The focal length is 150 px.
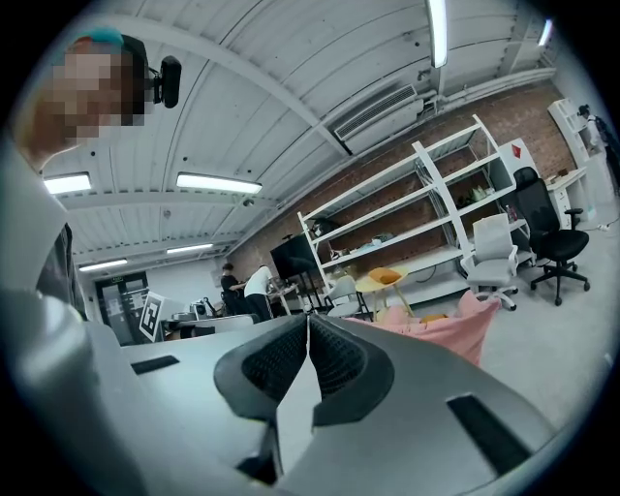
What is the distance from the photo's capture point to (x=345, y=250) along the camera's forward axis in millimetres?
2242

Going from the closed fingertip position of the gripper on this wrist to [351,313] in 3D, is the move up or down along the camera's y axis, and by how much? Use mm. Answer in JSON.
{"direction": "down", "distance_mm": 721}

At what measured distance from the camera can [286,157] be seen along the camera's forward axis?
2.119m

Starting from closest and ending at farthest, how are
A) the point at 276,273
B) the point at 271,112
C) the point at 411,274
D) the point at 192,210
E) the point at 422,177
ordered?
the point at 271,112 → the point at 422,177 → the point at 411,274 → the point at 192,210 → the point at 276,273

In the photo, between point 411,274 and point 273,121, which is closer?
point 273,121

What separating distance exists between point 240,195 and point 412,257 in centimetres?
336.1

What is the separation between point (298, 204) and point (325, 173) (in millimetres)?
939

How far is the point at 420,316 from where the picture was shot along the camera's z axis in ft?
4.764

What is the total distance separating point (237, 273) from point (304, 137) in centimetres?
516.1

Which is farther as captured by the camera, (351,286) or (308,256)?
(308,256)

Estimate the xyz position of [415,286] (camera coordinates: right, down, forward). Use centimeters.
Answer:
(163.6, 62.7, 194.6)

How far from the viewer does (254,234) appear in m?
4.351

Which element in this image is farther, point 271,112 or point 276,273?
point 276,273

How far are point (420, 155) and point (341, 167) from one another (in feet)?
4.579

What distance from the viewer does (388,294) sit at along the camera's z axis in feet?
6.969

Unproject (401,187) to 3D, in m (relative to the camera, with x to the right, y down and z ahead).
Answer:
(1.484, -0.948, 2.050)

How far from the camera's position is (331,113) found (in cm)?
145.1

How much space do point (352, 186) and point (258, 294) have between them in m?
2.532

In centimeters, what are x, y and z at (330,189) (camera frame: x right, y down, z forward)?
(41.4, -111.6, 275.8)

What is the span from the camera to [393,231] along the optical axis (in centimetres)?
223.3

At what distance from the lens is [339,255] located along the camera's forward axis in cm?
231.0

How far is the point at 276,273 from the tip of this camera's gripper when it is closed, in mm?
4055

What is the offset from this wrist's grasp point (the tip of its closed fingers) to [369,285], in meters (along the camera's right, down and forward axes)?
(0.618, 0.350, 1.301)

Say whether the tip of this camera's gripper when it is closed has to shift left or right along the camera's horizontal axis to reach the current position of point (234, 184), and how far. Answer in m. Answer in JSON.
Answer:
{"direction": "left", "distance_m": 1.019}

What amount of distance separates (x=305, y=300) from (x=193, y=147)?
133.93 inches

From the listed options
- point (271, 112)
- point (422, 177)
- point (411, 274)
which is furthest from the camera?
point (411, 274)

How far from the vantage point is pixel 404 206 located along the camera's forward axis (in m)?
2.082
